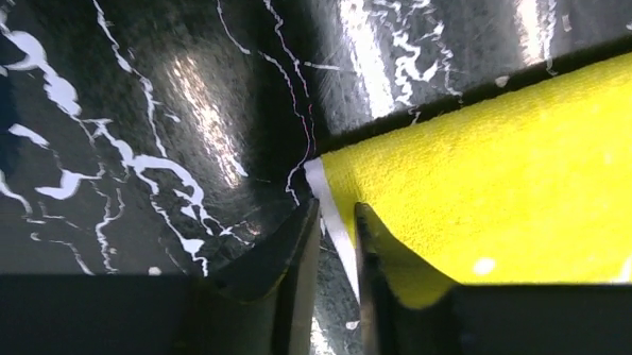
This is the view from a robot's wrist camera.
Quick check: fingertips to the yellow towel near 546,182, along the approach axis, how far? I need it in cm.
1.5 centimetres

